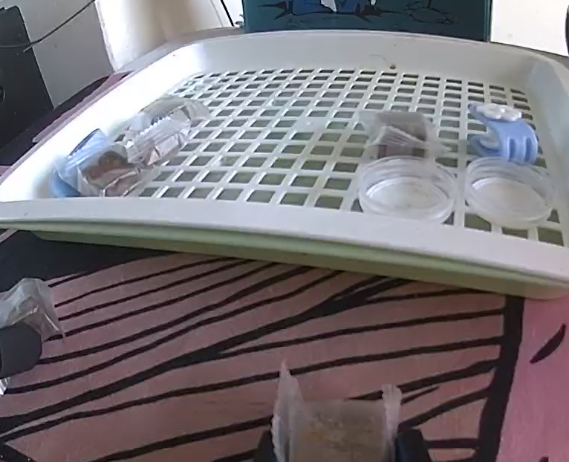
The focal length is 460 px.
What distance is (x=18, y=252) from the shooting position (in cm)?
23.1

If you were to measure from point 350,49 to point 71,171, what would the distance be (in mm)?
224

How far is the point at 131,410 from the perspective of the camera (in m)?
0.141

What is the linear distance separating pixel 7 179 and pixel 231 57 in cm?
21.3

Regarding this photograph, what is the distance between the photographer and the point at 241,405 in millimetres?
137

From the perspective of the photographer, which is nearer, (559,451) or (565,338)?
(559,451)

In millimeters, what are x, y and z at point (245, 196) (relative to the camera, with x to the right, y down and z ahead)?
(-18, -16, 207)

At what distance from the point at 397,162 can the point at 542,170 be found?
0.079 meters

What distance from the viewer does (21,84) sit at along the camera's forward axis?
1.582 feet

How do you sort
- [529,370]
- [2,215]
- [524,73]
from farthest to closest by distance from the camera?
[524,73] → [2,215] → [529,370]

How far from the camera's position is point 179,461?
0.124 meters

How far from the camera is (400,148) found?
0.204 m

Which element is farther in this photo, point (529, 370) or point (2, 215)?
point (2, 215)

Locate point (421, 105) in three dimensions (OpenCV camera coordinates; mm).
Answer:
(83, -82, 272)

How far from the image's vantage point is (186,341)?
0.161 meters

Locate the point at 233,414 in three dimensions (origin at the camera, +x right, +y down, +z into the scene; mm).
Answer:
(-17, 57, 135)

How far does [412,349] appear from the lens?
144 millimetres

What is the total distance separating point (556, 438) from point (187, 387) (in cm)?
12.1

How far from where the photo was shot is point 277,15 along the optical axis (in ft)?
1.510

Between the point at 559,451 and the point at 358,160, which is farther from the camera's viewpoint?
the point at 358,160

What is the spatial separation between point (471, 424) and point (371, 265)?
67 mm

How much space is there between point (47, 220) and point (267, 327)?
10.7 centimetres

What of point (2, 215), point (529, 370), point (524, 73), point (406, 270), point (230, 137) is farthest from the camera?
point (524, 73)
